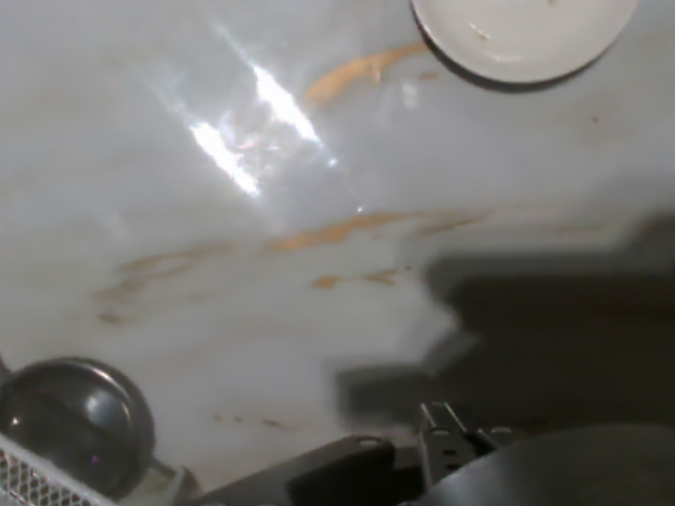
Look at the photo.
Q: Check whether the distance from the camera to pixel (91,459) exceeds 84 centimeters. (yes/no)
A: no
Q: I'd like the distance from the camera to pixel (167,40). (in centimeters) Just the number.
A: 33
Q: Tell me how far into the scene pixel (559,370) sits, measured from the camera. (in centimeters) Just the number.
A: 34
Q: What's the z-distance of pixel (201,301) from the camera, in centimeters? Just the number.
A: 34
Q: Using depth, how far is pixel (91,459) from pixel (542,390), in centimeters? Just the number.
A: 22
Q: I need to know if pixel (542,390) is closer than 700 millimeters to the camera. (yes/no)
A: yes
